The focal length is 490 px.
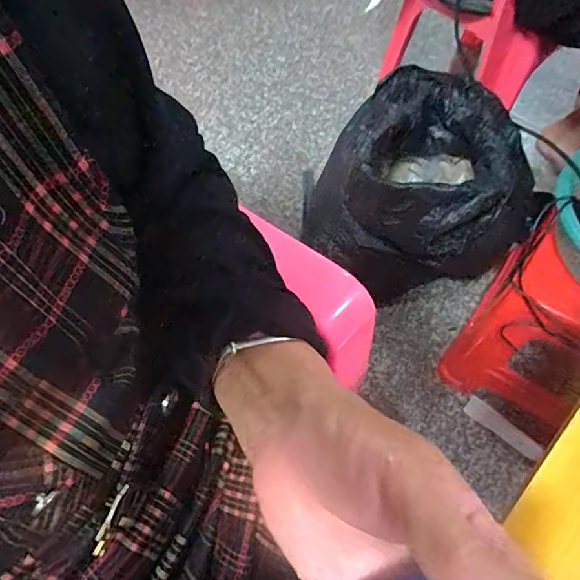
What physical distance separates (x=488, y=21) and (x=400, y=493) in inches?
34.74

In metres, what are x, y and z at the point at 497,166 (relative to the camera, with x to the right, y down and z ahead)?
(0.306, -0.182, 0.721)

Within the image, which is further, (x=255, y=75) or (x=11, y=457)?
(x=255, y=75)

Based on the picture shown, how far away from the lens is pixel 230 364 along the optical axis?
0.246 metres

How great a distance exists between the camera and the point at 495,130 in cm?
74.2

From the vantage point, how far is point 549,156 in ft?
3.287

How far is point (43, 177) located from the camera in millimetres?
205

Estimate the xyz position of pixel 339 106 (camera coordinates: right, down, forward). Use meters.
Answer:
(0.122, -0.453, 1.207)

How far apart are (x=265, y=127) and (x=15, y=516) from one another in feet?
3.549

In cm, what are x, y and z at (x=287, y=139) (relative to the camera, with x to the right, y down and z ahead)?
(-0.5, -35.6, 116.1)

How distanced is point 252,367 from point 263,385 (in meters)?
0.012

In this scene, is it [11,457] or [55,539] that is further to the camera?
[55,539]

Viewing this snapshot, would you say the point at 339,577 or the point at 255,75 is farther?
the point at 255,75

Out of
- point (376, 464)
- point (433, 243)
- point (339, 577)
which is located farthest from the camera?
point (433, 243)

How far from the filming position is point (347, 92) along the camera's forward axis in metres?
1.240

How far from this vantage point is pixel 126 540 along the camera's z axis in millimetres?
290

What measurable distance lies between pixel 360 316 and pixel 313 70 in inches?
44.46

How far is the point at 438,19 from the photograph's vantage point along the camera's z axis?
1298 millimetres

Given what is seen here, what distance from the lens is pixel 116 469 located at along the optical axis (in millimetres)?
266

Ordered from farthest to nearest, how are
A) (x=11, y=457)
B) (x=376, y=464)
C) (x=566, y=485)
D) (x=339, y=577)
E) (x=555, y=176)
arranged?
(x=555, y=176), (x=566, y=485), (x=11, y=457), (x=339, y=577), (x=376, y=464)

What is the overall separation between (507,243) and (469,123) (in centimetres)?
22.2

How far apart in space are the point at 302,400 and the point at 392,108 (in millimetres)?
655

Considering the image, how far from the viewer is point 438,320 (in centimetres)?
90.1
